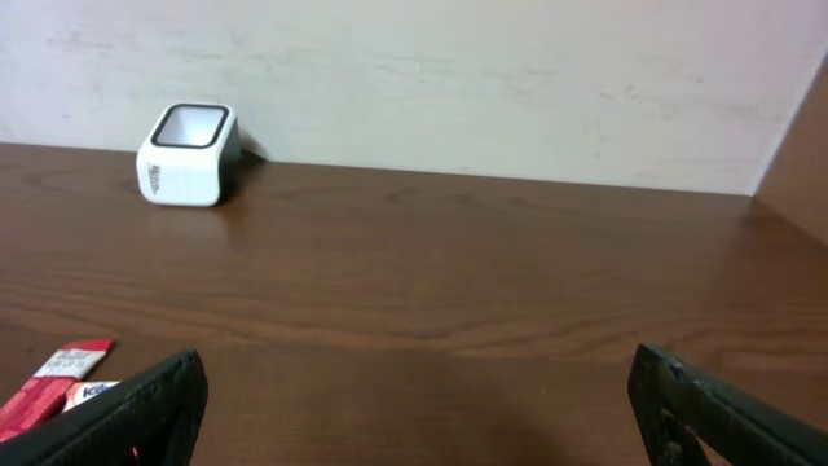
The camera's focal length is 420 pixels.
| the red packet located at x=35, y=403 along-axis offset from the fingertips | 0.110 m |
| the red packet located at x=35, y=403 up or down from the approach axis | down |
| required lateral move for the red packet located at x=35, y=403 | left |
